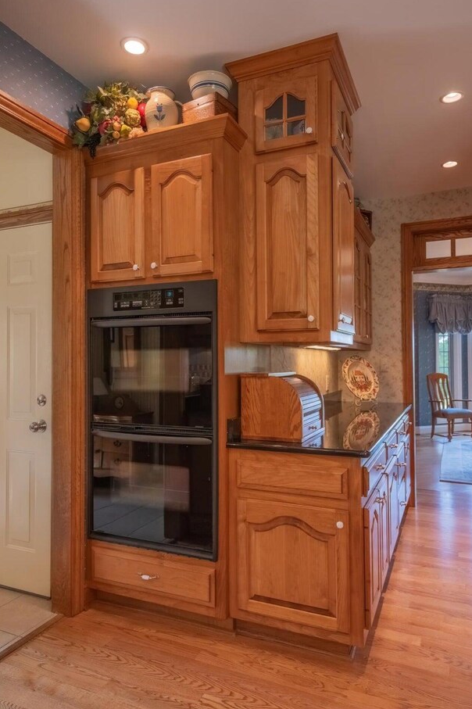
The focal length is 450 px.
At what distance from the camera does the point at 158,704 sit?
1.66 metres

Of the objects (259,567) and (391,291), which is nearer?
(259,567)

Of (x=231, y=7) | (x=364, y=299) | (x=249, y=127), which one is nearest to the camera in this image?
(x=231, y=7)

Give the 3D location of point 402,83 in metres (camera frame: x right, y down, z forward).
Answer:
(0.88, -1.43, 2.42)

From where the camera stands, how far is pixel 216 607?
207 cm

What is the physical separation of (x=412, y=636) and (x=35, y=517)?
199cm

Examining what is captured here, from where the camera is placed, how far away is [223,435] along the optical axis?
2.08 m

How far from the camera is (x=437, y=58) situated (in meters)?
2.24

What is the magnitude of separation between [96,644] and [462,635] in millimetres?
1672

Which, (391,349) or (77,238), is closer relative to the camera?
(77,238)

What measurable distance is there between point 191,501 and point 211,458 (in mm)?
241

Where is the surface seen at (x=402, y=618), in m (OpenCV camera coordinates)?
(0.82, 1.31, 2.24)

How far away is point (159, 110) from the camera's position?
223 centimetres

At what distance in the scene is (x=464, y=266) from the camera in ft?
13.0

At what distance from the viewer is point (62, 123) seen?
7.35 ft

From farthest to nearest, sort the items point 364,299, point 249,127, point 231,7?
point 364,299
point 249,127
point 231,7

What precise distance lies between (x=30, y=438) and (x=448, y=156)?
3329mm

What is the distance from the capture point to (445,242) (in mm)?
4026

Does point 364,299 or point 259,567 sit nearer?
point 259,567

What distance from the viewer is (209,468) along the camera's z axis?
82.1 inches

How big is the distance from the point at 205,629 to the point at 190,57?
2738 millimetres

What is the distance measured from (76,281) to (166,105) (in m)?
0.97

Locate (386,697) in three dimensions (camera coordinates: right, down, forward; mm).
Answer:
(566, 1290, 1693)
